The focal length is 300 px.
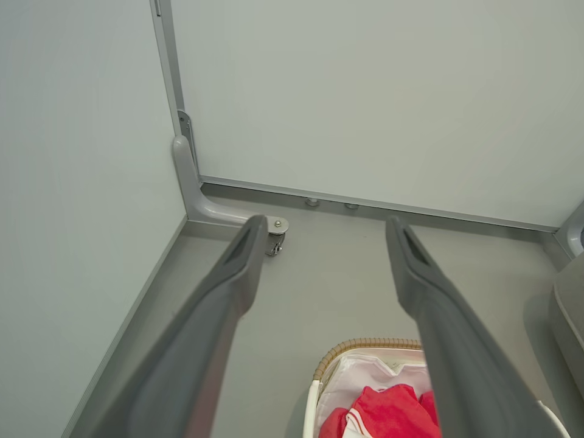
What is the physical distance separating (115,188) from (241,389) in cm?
35.2

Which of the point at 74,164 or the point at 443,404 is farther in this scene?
the point at 74,164

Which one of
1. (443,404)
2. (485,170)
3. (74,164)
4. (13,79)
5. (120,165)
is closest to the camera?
(443,404)

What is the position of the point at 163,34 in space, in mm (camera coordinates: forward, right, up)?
(423, -183, 265)

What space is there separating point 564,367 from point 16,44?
90.0 cm

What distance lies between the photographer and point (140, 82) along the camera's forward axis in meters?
0.40

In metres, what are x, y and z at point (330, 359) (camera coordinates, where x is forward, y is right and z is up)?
(0.369, 0.049, -0.175)

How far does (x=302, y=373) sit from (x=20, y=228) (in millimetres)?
425

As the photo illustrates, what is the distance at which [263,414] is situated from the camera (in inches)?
17.92

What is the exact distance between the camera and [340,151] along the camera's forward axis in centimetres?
62.9

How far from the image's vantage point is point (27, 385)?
298mm

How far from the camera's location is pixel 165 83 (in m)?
0.46

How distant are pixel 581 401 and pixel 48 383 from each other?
807mm

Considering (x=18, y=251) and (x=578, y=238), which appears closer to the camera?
(x=18, y=251)

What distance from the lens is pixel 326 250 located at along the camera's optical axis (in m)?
0.69

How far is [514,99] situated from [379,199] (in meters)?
0.33

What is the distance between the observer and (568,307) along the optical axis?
469mm

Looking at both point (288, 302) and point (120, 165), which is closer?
point (120, 165)

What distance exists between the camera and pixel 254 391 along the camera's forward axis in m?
0.48

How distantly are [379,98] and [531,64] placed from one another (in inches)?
10.55

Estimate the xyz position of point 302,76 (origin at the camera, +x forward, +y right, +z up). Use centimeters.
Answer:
(53.2, 2.0, 26.1)

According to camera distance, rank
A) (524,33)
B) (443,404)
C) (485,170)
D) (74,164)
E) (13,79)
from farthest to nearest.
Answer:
1. (485,170)
2. (524,33)
3. (74,164)
4. (13,79)
5. (443,404)

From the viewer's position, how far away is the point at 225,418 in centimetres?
44.8
